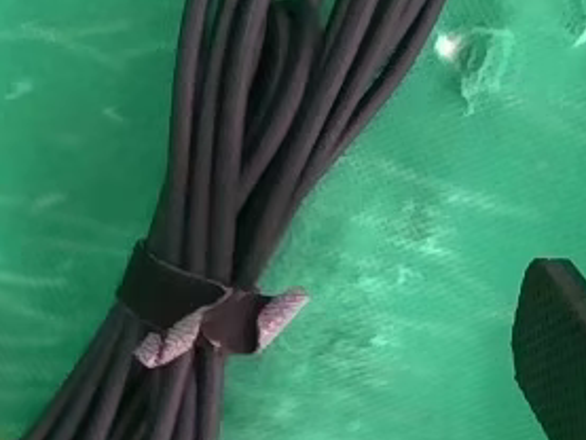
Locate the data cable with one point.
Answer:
(273, 111)

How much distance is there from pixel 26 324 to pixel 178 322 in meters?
0.042

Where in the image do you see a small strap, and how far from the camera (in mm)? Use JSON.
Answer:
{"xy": [208, 320], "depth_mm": 164}

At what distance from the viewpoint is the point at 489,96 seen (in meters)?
0.190

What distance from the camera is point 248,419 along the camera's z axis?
19.6 cm

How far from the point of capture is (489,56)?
0.188 metres

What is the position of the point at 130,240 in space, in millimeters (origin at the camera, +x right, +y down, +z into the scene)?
(-34, 4, 186)

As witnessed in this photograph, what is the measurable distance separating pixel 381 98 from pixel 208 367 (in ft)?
0.195

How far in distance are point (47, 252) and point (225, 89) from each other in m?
0.053

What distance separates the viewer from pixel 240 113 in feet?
0.535

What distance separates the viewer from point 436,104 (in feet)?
0.619

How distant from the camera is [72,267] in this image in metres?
0.185

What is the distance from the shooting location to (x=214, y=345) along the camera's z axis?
0.556 feet

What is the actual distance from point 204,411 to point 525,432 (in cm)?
7.3

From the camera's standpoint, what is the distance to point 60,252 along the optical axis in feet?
0.605

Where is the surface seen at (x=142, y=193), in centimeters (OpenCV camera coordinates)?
(-3.1, -0.5, 18.5)
